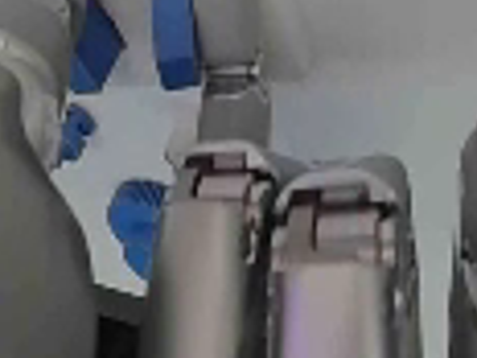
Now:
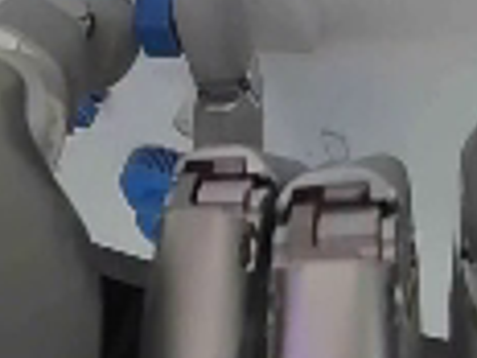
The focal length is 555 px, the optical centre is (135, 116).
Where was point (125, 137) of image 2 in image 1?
[113, 170]
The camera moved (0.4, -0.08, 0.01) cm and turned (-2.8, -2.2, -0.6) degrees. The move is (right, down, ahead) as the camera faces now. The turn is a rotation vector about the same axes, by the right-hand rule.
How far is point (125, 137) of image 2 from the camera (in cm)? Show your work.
In image 1: (113, 170)
Lens distortion: too large to triangulate
Estimated depth ≈ 25.0 cm
